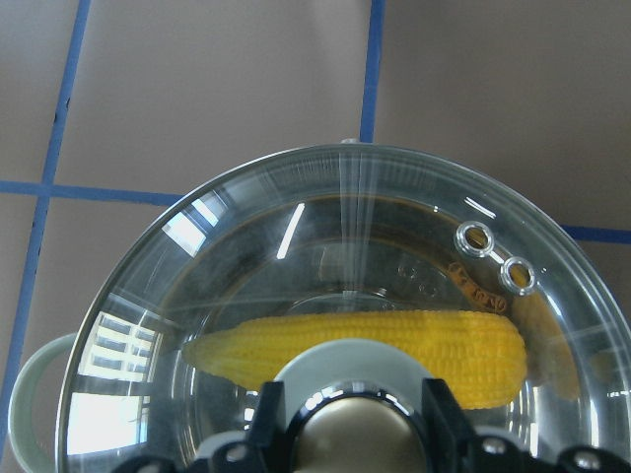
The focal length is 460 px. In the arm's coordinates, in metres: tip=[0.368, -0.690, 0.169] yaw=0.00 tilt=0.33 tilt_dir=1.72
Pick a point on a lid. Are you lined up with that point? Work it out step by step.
Lid: at (338, 227)
Where the gripper would land: (352, 404)
Gap right in the picture ≈ -0.004 m
Gap up in the picture ≈ 0.081 m
Picture right, in the arm's axes = (cos(yaw), sin(yaw)) = (cos(0.00), sin(0.00)) = (1.000, 0.000)
Picture up, in the arm's axes = (-sin(yaw), cos(yaw)) = (0.000, 1.000)
Move = gap right × picture right + gap up × picture up = -0.004 × (1.000, 0.000) + 0.081 × (0.000, 1.000) = (-0.004, 0.081) m
Target = tip + move = (0.368, -0.690) + (-0.004, 0.081) = (0.364, -0.609) m
Length of the move = √((-0.004)² + 0.081²) = 0.081 m
Lined up (within 0.02 m)? 0.081 ≥ 0.02, so no
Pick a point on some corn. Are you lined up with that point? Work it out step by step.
Corn: at (474, 350)
Where the gripper would land: (352, 404)
Gap right in the picture ≈ 0.062 m
Gap up in the picture ≈ 0.017 m
Picture right, in the arm's axes = (cos(yaw), sin(yaw)) = (cos(0.00), sin(0.00)) = (1.000, 0.000)
Picture up, in the arm's axes = (-sin(yaw), cos(yaw)) = (0.000, 1.000)
Move = gap right × picture right + gap up × picture up = 0.062 × (1.000, 0.000) + 0.017 × (0.000, 1.000) = (0.062, 0.017) m
Target = tip + move = (0.368, -0.690) + (0.062, 0.017) = (0.430, -0.673) m
Length of the move = √(0.062² + 0.017²) = 0.064 m
Lined up (within 0.02 m)? 0.064 ≥ 0.02, so no
